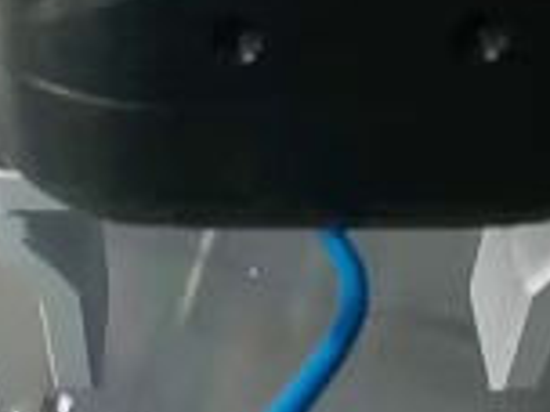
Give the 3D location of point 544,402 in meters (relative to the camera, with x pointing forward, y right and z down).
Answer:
(0.306, 0.074, 0.055)

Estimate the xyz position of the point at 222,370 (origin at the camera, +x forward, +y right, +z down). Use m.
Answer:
(0.283, -0.014, 0.043)

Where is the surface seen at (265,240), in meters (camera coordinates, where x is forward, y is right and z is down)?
(0.328, -0.003, 0.010)

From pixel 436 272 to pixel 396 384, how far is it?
5.3 cm

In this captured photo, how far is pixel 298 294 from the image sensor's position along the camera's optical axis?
0.313 meters

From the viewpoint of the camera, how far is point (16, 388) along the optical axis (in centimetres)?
26.0

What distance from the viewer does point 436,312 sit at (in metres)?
0.324

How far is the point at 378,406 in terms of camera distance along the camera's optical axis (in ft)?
0.944

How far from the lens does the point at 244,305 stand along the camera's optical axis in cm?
30.4

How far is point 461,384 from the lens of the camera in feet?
0.993

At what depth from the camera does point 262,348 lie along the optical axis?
0.961 ft

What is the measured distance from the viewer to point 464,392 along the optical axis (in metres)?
0.301

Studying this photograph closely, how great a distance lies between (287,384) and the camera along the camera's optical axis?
285 mm
